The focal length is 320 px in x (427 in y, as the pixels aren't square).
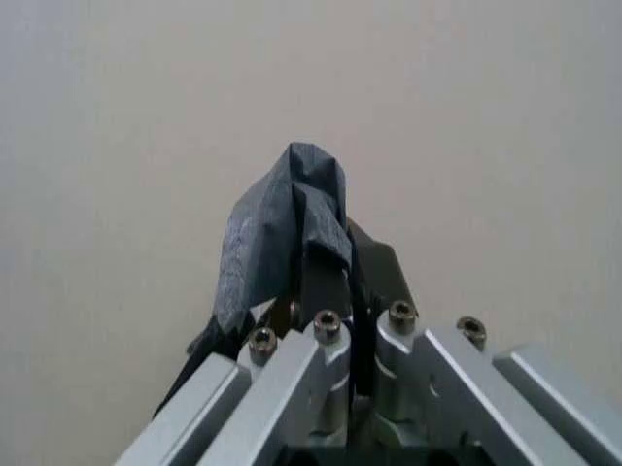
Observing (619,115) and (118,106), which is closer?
(619,115)

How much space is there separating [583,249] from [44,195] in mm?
633

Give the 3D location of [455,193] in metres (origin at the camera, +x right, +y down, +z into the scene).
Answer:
(0.148, -0.032, 0.314)

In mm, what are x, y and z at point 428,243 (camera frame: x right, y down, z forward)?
(121, 5, 316)

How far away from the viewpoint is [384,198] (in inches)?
12.99

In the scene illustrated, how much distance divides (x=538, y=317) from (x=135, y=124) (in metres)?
0.481

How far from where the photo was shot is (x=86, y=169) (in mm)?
420

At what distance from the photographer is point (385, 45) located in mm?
341

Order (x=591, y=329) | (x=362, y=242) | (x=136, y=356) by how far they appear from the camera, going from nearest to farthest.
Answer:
(x=362, y=242) < (x=591, y=329) < (x=136, y=356)

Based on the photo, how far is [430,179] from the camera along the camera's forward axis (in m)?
0.321

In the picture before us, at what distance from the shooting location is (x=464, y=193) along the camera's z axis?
1.023 feet

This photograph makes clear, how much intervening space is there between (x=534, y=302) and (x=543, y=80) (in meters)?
0.161

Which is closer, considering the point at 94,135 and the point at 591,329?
the point at 591,329

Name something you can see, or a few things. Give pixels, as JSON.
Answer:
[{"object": "garbage bag", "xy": [282, 233]}]

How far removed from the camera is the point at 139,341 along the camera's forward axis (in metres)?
0.382

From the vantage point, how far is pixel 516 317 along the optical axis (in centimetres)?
29.2

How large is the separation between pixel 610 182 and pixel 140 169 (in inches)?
19.75

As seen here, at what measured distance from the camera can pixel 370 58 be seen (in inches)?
13.55
